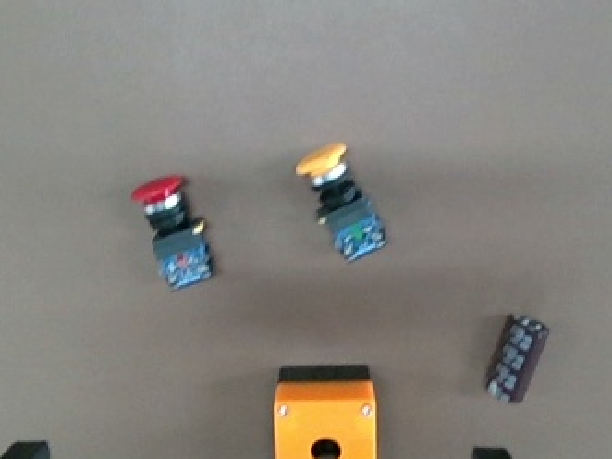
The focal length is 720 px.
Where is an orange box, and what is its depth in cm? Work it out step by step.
Position in the image: (324, 404)
Opposite edges: (274, 434), (376, 434)
Apparent size = 376 − 274 = 102 px
Actual size ≈ 7.2 cm
Distance from the camera = focal length × actual size ÷ apparent size = 720 × 7.2 ÷ 102 = 50.8 cm
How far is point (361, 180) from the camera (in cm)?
53.5
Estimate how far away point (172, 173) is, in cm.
53.5
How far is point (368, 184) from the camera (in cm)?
53.6
